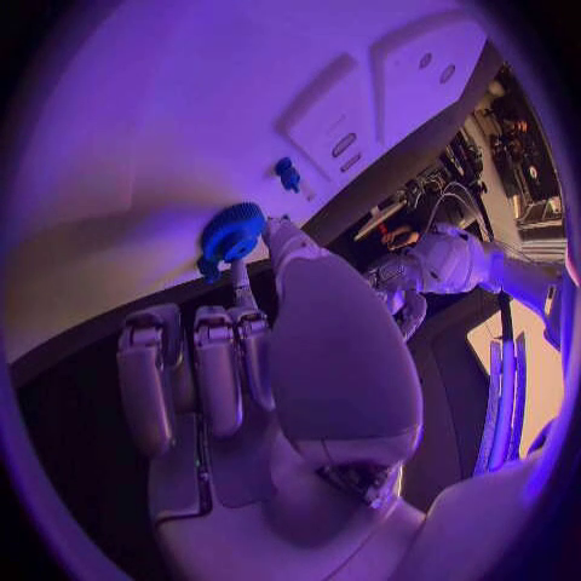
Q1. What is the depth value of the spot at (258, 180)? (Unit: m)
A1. Close to 0.11 m.

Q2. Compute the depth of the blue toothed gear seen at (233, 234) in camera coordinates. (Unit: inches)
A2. Close to 5 in.

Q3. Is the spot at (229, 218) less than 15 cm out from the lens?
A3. Yes

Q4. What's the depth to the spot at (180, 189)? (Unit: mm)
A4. I'd say 73 mm.

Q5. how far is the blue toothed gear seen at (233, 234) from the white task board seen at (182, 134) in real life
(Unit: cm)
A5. Just about 8 cm.

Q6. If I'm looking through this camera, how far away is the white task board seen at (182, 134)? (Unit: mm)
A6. 48 mm from the camera.

